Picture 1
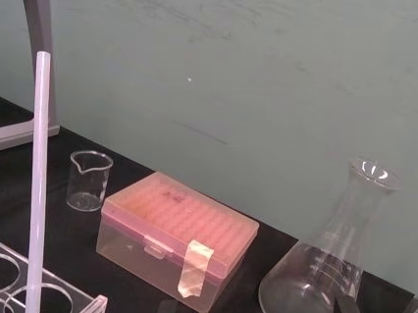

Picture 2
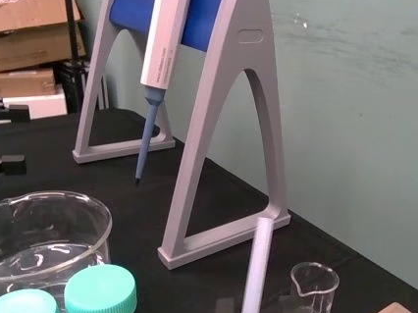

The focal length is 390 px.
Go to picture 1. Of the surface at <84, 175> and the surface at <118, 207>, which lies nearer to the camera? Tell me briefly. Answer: the surface at <118, 207>
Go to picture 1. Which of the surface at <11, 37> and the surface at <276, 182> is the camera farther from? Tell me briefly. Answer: The surface at <11, 37> is more distant.
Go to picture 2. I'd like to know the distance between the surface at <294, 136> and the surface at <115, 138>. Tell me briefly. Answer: Estimated: 0.377 m.
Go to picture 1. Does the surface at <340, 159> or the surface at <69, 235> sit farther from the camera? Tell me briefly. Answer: That's the surface at <340, 159>.
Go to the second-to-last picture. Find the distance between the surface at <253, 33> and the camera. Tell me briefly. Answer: That's 0.668 m.
